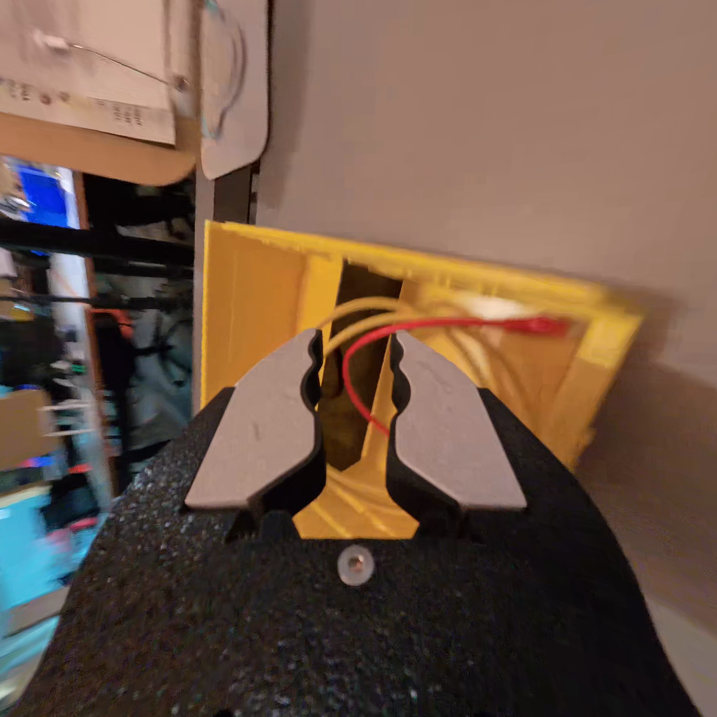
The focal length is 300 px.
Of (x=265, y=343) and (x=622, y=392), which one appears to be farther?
(x=265, y=343)

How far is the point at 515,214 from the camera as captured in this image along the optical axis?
0.196 m

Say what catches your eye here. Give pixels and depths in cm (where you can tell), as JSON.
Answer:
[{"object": "yellow bin", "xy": [256, 310], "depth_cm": 31.0}, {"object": "thin red wire", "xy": [347, 369]}]

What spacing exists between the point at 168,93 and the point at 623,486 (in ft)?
1.420

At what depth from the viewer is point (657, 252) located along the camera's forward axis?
15.6cm

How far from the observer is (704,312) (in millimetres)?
148

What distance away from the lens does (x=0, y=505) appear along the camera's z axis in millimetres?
3635

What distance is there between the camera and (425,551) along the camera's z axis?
2.00 inches

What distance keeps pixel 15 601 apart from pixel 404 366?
273.76 inches

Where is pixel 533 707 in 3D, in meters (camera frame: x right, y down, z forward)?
(0.021, 0.042, 0.036)

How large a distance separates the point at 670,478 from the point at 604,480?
2.9 centimetres

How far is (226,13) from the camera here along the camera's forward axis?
36.1 centimetres

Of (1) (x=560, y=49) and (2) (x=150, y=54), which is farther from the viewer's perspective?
(2) (x=150, y=54)

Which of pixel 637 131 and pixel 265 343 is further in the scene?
pixel 265 343

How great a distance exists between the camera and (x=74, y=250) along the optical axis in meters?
0.559

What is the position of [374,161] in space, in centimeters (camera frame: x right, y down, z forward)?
(1.4, -17.0, 26.0)

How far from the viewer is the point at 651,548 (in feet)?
0.564

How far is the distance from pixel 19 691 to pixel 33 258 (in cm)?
237.5
